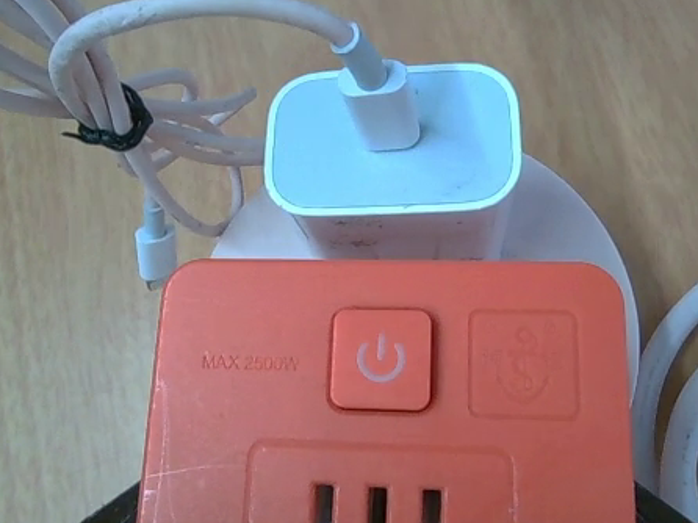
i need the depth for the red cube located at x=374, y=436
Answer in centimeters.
7.2 centimeters
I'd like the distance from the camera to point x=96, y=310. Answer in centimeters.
18.5 centimeters
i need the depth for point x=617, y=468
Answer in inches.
2.6 inches
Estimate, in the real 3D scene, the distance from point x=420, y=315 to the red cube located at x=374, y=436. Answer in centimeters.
1.5 centimeters
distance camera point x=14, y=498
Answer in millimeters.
171 millimeters
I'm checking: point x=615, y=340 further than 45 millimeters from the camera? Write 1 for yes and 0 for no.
1
